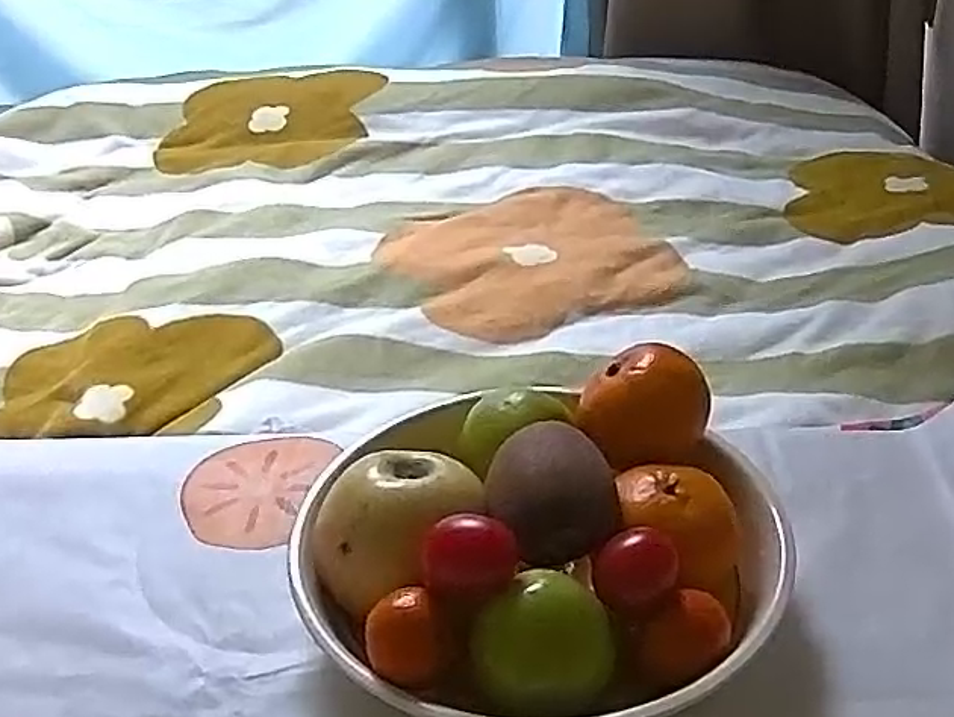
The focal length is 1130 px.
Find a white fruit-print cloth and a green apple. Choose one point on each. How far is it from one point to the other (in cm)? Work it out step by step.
White fruit-print cloth: at (140, 649), depth ≈ 44.8 cm
Green apple: at (544, 641), depth ≈ 38.5 cm
Gap in the image plane ≈ 16.6 cm
Depth gap = 44.8 - 38.5 = 6.3 cm
Distance = √(gap in the image plane² + depth gap²) = √(16.6² + 6.3²) = 17.8 cm
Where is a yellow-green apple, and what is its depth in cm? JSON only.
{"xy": [389, 513], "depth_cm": 41.7}
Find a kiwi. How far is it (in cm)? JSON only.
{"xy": [551, 475], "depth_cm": 42.2}
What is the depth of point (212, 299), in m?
1.005
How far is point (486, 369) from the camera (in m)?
0.915
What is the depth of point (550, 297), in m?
0.994
